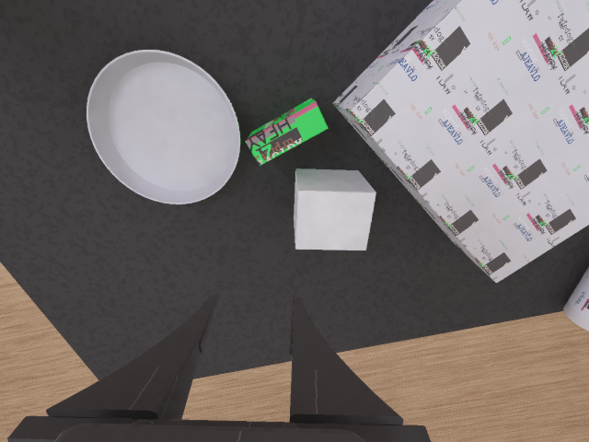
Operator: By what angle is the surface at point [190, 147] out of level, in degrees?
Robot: 0°
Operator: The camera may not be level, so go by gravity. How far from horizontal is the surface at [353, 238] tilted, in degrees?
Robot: 0°
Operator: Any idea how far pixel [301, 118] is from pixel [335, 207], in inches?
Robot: 3.2 inches
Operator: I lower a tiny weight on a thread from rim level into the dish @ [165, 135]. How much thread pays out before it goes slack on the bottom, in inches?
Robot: 0.8 inches
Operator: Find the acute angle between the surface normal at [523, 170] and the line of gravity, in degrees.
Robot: 0°
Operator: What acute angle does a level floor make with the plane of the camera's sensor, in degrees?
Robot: 26°
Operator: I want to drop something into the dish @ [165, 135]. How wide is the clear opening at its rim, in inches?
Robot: 5.4 inches
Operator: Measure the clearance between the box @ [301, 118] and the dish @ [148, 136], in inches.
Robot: 0.3 inches
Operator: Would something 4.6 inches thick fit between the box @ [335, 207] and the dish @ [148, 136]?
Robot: No
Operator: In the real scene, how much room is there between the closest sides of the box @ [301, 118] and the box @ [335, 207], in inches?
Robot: 1.2 inches
